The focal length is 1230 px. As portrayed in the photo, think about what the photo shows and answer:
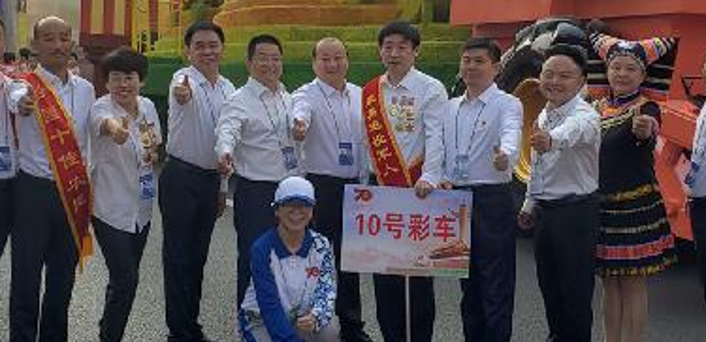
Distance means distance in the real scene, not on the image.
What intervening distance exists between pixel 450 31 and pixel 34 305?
7.72m

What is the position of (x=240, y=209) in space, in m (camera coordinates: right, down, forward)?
(-0.56, 0.19, 6.08)

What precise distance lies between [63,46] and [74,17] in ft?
63.1

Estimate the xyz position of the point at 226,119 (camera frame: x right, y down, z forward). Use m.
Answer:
(-0.61, -0.25, 5.97)

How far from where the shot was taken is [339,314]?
641 centimetres

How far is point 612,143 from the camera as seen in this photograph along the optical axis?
18.5ft

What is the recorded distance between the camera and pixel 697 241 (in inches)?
225

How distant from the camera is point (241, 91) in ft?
19.9

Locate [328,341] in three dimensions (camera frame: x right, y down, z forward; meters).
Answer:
(-0.11, 0.73, 5.32)

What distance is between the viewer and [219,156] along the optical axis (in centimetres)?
574

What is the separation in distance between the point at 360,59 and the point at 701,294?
4.97m

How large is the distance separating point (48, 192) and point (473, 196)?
6.34 feet

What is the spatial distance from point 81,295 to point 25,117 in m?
2.51

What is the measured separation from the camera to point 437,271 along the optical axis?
564cm

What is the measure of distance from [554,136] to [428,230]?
76 centimetres

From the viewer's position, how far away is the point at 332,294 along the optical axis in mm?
5353

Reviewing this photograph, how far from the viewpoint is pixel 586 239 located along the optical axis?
554 cm

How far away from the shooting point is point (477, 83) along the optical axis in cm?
581
